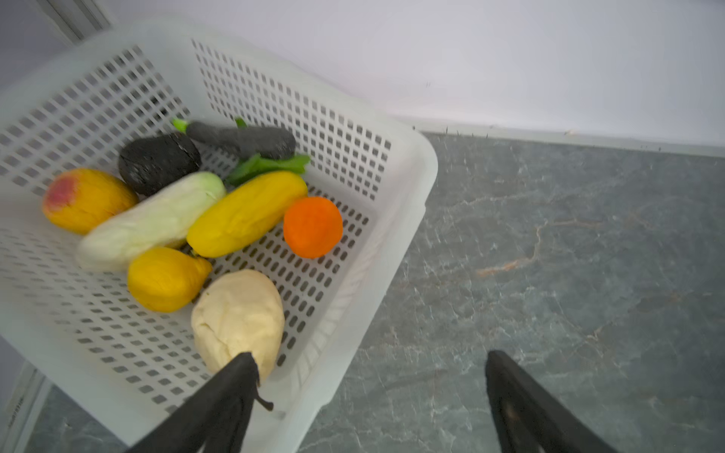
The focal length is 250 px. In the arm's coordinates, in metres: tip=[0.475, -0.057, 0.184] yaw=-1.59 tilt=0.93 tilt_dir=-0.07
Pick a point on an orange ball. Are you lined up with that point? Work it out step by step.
Orange ball: pixel (312, 227)
Going straight down, the gripper lands at: (351, 364)
Error right in the image ≈ -0.041 m
Error up in the image ≈ 0.110 m
Image right, in the arm's axes = (cos(yaw), sin(yaw)) = (cos(-1.59), sin(-1.59)) = (-0.019, -1.000)
Image up, in the arm's axes = (-sin(yaw), cos(yaw)) = (1.000, -0.019)
Move = error right × image right + error up × image up = -0.041 × (-0.019, -1.000) + 0.110 × (1.000, -0.019) = (0.111, 0.039) m
Target = tip + move = (0.475, -0.057) + (0.111, 0.039) = (0.586, -0.018) m
Distance to move = √(0.111² + 0.039²) = 0.118 m
Lined up (within 0.02 m)? 0.118 ≥ 0.02, so no
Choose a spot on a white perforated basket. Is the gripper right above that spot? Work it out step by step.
White perforated basket: pixel (424, 176)
Going straight down, the gripper lands at: (351, 364)
Error right in the image ≈ 0.054 m
Error up in the image ≈ 0.131 m
Image right, in the arm's axes = (cos(yaw), sin(yaw)) = (cos(-1.59), sin(-1.59)) = (-0.019, -1.000)
Image up, in the arm's axes = (-sin(yaw), cos(yaw)) = (1.000, -0.019)
Move = error right × image right + error up × image up = 0.054 × (-0.019, -1.000) + 0.131 × (1.000, -0.019) = (0.130, -0.056) m
Target = tip + move = (0.475, -0.057) + (0.130, -0.056) = (0.605, -0.113) m
Distance to move = √(0.130² + (-0.056)²) = 0.142 m
Lined up (within 0.02 m)? 0.142 ≥ 0.02, so no
